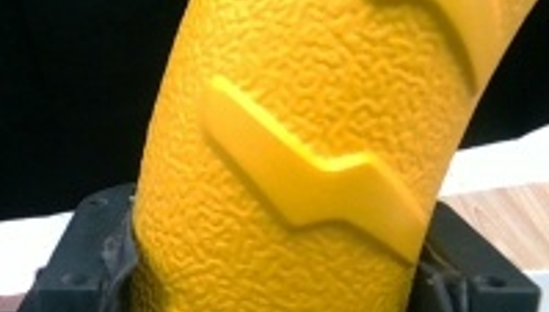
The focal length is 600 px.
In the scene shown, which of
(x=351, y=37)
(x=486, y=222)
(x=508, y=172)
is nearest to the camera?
(x=351, y=37)

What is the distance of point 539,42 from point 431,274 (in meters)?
1.506

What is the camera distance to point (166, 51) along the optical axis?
1.243 m

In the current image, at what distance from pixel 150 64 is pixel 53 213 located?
46.8 cm

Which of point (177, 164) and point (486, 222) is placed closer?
point (177, 164)

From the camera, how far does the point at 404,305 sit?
0.082 m

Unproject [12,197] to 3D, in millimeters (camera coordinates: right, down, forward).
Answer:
(-629, 98, 1376)

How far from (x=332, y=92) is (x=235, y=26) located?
13mm

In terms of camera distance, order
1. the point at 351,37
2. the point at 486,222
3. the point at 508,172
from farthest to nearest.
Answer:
1. the point at 508,172
2. the point at 486,222
3. the point at 351,37

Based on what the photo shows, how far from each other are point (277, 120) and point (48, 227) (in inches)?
57.13

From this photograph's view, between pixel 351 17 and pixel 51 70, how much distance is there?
1248 millimetres

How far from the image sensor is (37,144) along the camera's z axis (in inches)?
51.25

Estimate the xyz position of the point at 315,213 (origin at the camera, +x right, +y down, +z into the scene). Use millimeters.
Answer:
(5, 7, 70)

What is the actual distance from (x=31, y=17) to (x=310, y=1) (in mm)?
1209

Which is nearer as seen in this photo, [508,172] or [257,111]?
[257,111]

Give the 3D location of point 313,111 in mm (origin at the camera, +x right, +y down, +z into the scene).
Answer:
(4, -5, 68)

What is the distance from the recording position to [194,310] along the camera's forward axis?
7.4cm

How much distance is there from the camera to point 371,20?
0.218 feet

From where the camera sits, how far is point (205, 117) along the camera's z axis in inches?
2.78

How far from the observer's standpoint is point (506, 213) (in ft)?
1.953

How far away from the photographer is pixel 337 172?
6.9 centimetres

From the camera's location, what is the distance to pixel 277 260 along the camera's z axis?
0.071 m
